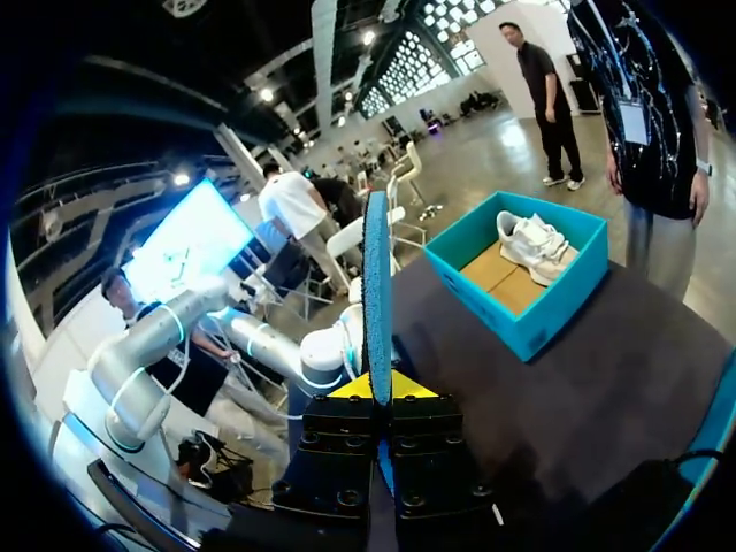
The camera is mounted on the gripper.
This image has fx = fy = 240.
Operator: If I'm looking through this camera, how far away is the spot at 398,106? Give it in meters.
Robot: About 5.594 m.
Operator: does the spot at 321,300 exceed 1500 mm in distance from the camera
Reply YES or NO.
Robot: YES.
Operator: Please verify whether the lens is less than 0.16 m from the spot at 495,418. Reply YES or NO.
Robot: NO.
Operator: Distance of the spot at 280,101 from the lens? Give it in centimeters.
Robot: 455.7 cm.
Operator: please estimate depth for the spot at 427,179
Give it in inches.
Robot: Maybe 166.2 in.
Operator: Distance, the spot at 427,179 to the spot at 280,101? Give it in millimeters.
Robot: About 4503 mm apart.
